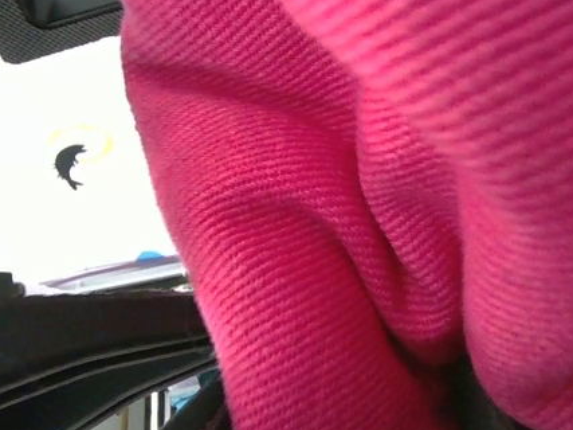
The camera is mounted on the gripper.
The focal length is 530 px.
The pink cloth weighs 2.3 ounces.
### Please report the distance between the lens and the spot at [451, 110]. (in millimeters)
About 49 mm.

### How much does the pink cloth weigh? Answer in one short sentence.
The pink cloth weighs 2.3 ounces.

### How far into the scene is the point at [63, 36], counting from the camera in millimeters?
About 159 mm.

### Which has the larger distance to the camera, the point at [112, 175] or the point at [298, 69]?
The point at [112, 175].

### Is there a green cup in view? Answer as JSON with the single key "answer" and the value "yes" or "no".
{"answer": "no"}

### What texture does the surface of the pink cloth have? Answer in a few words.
Fine parallel ribs

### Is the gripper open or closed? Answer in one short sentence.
It isn't possible to tell, because cloth blocks too much of the view.

